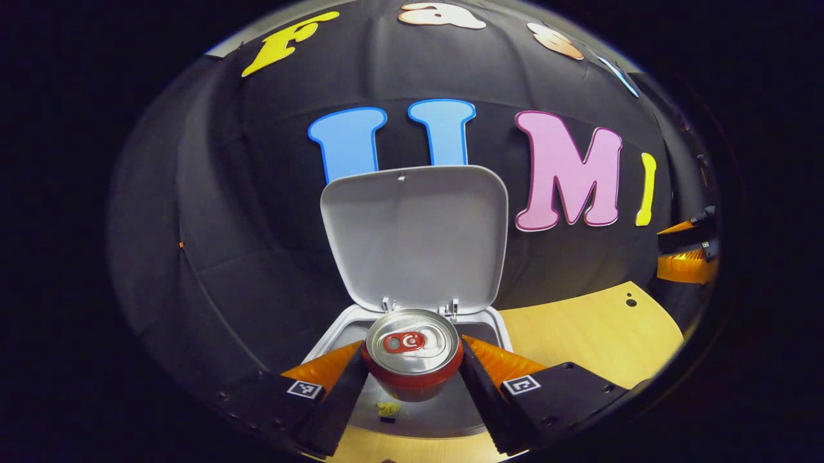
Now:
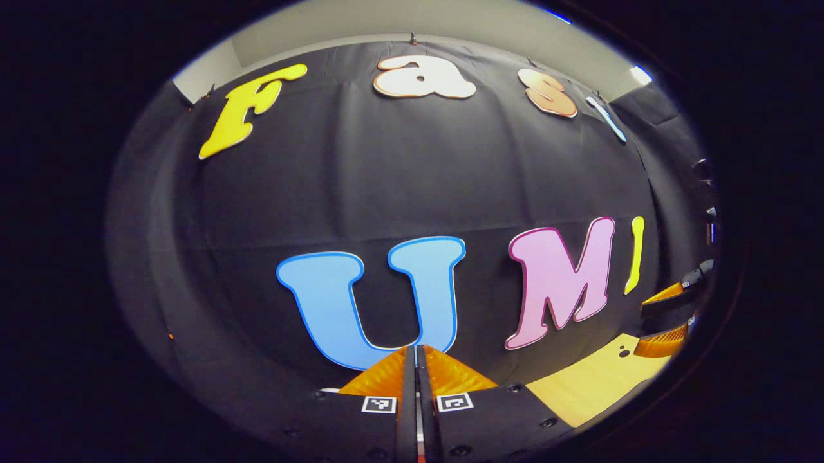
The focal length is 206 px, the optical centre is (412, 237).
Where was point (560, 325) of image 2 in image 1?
[571, 219]
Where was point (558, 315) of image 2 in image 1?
[568, 205]
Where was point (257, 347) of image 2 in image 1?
[273, 221]
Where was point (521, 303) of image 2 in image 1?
[529, 175]
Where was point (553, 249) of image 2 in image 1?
[558, 131]
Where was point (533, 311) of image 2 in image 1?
[542, 187]
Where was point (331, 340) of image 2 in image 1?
hidden
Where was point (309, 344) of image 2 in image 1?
hidden
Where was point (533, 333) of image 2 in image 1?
[543, 217]
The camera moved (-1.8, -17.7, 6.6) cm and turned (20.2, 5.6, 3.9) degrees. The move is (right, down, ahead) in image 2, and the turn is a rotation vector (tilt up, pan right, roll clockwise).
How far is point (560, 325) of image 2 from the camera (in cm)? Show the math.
Same point in image 1: (571, 219)
Lens distortion: too large to triangulate
Depth ≈ 37.0 cm
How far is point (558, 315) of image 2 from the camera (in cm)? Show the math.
Same point in image 1: (568, 205)
Lens distortion: too large to triangulate
Depth ≈ 36.4 cm
